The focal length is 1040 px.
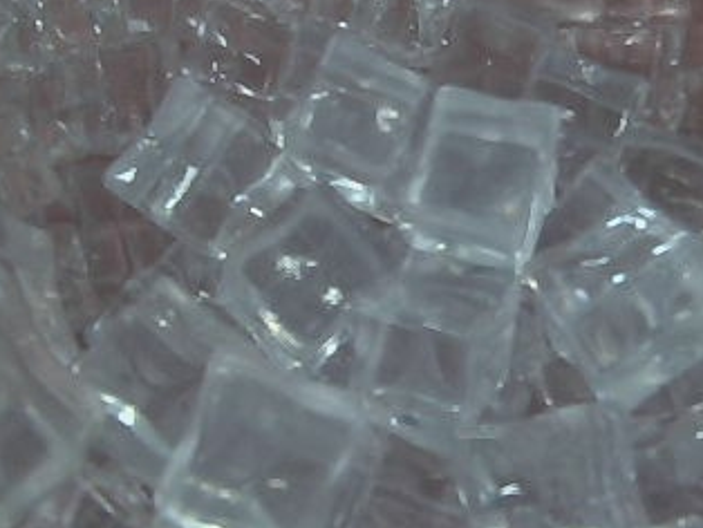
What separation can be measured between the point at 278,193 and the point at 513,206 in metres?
0.04

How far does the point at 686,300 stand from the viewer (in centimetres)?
15.8

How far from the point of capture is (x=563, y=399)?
0.16 metres

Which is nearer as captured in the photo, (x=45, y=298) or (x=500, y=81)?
(x=45, y=298)

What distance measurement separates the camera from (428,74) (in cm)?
21.3

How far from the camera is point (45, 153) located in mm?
185

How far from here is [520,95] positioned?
0.690 feet

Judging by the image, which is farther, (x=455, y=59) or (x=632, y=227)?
(x=455, y=59)

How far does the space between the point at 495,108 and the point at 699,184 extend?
5.5 centimetres

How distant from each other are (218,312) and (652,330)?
70mm

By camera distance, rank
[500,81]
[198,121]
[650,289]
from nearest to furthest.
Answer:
[650,289]
[198,121]
[500,81]

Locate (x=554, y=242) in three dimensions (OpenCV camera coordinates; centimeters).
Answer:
(3.3, -0.4, 17.1)

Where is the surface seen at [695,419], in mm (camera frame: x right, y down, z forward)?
(52, 23, 156)

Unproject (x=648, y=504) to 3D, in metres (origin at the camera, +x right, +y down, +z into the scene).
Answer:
(0.043, 0.035, 0.152)

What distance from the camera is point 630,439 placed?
15.6 centimetres

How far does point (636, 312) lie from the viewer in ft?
0.53

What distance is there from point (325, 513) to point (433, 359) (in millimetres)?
31

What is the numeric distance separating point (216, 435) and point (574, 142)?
102 millimetres

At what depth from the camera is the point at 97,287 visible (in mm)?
184

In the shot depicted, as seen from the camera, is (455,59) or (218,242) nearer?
(218,242)

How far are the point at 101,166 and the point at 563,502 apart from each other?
0.330 ft

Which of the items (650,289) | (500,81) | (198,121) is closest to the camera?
(650,289)

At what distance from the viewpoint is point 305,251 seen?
17.8cm
